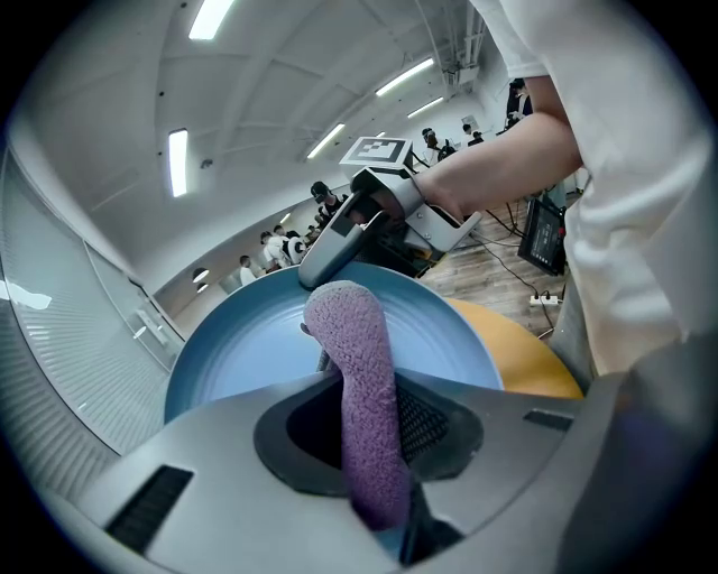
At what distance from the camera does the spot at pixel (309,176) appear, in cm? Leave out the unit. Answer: 480.2
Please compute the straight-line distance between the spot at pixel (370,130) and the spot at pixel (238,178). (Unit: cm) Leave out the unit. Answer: 477.4
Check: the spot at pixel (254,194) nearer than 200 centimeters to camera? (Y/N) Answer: N
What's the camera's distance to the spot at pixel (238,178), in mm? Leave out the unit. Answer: 3153
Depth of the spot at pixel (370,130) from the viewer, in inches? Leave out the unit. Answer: 190.8
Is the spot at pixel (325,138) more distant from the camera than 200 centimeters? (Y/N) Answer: Y
